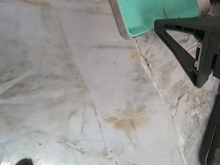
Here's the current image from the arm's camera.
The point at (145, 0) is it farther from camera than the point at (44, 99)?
yes
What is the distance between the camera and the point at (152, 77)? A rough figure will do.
26 centimeters
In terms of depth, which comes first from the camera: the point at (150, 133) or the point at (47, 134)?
the point at (47, 134)
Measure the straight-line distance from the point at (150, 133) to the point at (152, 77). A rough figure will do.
7 centimeters
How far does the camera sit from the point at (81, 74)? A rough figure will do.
22 centimeters
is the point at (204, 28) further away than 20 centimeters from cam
no
